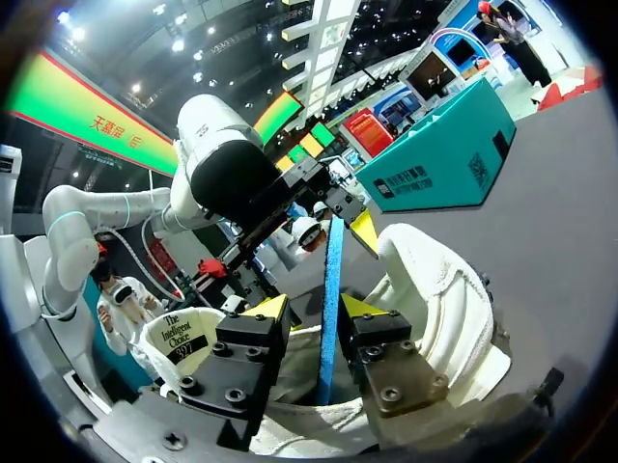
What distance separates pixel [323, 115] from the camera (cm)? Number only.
720

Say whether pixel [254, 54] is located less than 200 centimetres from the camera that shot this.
no

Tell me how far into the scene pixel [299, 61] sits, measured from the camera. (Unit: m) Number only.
4.60

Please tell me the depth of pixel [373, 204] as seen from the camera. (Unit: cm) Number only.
74

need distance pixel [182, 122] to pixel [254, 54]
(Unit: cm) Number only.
583

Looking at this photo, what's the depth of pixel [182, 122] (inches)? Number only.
10

